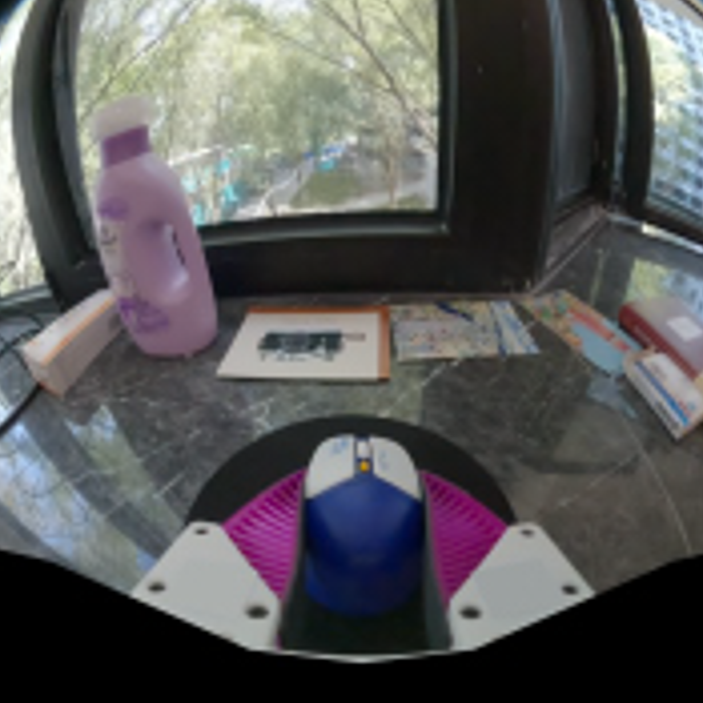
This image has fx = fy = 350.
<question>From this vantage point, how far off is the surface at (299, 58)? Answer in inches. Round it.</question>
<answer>11</answer>
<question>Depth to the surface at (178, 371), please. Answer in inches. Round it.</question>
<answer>13</answer>
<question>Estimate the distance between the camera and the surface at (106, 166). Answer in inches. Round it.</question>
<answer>9</answer>
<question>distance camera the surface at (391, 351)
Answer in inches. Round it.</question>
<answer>13</answer>
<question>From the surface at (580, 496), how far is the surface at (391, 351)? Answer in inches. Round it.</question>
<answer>8</answer>
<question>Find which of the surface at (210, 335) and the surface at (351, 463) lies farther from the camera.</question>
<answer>surface at (210, 335)</answer>
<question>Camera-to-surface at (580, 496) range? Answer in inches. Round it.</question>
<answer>8</answer>
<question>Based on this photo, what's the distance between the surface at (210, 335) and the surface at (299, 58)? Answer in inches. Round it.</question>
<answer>13</answer>
